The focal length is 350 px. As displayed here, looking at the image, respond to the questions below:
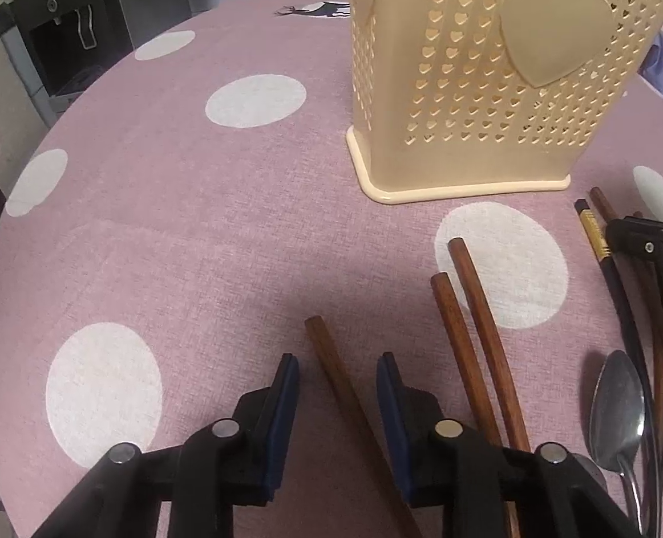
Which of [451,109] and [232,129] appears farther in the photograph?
[232,129]

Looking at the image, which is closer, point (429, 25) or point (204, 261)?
point (429, 25)

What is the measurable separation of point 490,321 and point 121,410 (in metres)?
0.16

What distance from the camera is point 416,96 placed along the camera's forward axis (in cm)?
11.7

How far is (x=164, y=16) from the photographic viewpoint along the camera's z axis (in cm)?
57.4

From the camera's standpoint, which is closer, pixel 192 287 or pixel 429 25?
pixel 429 25

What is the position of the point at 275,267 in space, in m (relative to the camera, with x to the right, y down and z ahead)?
(-0.025, -0.001, 0.152)

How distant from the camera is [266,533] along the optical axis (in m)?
0.10

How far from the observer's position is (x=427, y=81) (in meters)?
0.11

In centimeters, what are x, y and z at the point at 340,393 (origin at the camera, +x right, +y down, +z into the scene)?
(0.3, 4.5, 12.1)

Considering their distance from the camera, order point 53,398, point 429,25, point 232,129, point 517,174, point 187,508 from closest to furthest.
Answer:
point 187,508, point 429,25, point 53,398, point 517,174, point 232,129

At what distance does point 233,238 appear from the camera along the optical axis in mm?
160

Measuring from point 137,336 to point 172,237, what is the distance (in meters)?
0.05

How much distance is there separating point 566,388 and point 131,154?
10.94 inches

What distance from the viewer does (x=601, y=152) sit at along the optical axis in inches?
7.75

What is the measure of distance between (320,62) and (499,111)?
17.4 cm

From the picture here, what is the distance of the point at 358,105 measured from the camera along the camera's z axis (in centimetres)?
15.8

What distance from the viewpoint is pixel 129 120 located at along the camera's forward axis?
0.716 ft

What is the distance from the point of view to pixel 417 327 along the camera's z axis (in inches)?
5.39

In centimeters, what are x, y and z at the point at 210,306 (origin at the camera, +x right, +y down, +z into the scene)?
(-5.2, 1.6, 14.3)

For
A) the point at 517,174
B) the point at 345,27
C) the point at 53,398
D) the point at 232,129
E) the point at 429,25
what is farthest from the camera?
the point at 345,27

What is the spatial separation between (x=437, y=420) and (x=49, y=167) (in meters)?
0.30

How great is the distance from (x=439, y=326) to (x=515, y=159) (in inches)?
3.69
